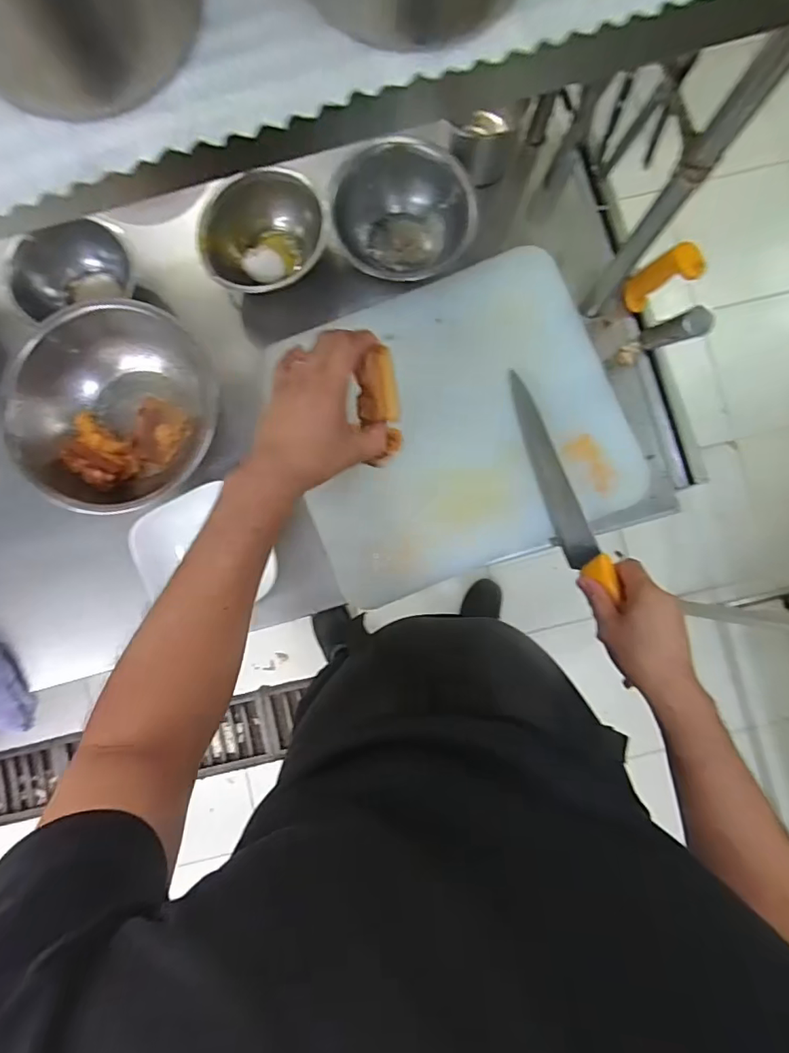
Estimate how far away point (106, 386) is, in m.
0.545
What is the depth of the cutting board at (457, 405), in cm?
60.6
